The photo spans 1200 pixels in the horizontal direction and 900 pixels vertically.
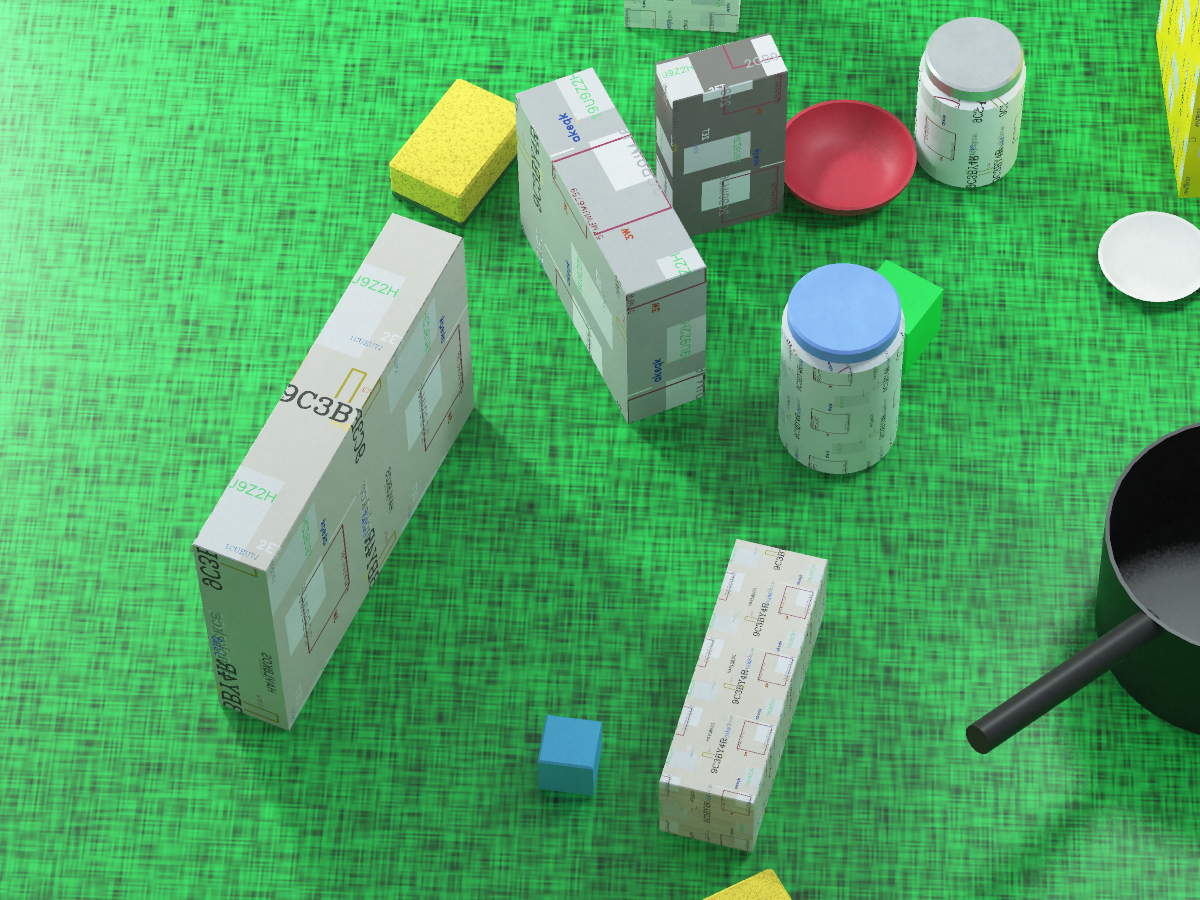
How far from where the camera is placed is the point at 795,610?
289.8cm

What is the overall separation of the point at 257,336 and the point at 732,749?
0.539 metres

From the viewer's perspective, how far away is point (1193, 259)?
10.319 ft

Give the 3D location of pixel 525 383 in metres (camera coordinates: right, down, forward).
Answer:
(-0.056, -0.050, 3.096)

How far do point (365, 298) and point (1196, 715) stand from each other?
2.132 ft

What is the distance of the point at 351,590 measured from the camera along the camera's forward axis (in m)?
2.951

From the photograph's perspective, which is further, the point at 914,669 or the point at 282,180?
the point at 282,180

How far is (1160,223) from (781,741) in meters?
0.553

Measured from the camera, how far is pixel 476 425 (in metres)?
3.075

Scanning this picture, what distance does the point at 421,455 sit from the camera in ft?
9.841

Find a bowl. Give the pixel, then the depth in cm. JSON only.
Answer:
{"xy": [1152, 256], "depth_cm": 315.1}

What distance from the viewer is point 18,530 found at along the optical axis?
302.7cm

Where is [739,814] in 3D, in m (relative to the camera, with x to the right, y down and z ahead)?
(0.095, 0.249, 2.826)

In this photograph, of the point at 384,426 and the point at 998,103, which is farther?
the point at 998,103

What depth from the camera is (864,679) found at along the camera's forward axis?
2944 millimetres

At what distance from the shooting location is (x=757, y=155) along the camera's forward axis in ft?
10.225

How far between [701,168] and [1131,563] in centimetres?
44.1
